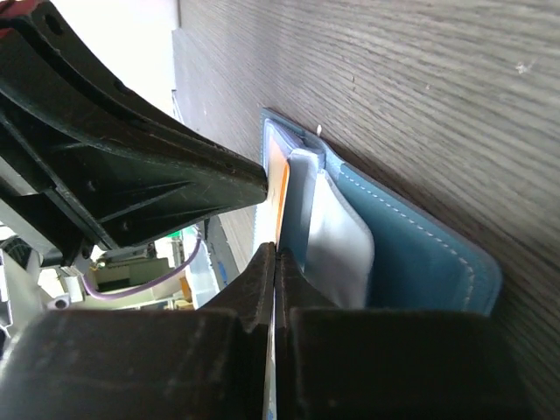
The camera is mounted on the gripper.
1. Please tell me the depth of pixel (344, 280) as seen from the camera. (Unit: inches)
Estimated at 4.4 inches.
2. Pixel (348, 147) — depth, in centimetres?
That's 11.9 centimetres.
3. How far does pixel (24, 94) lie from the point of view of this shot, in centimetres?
The depth is 10.8 centimetres.
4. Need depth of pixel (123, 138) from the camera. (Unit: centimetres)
Roughly 13.4 centimetres.
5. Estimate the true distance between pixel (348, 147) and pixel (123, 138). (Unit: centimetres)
It's about 8.7 centimetres.
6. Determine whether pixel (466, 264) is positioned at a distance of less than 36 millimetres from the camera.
Nope
